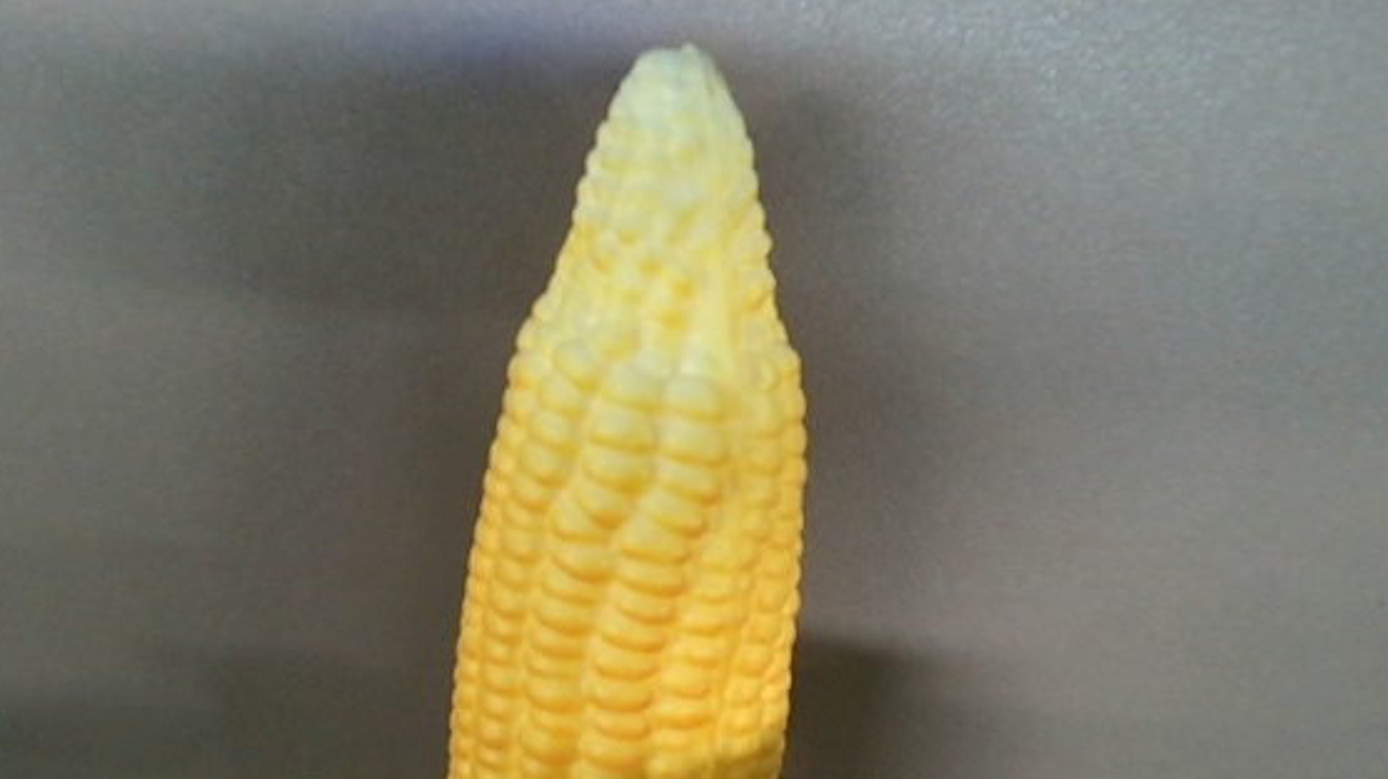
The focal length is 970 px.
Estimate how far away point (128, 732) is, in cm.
17.0
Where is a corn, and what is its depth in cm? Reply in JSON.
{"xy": [620, 710], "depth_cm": 11.3}
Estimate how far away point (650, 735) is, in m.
0.114
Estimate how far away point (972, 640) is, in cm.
15.1
